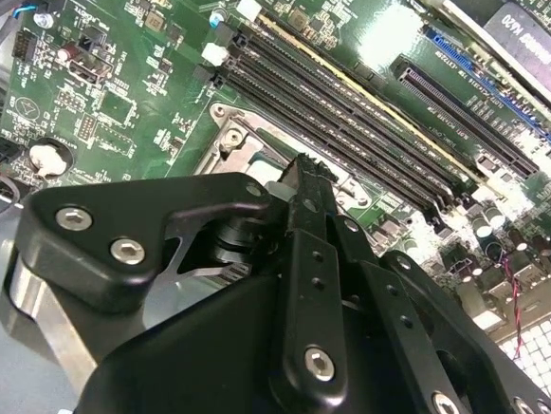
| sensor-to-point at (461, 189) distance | 7.6 inches |
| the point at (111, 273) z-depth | 2.6 inches |
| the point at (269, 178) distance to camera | 7.9 inches |
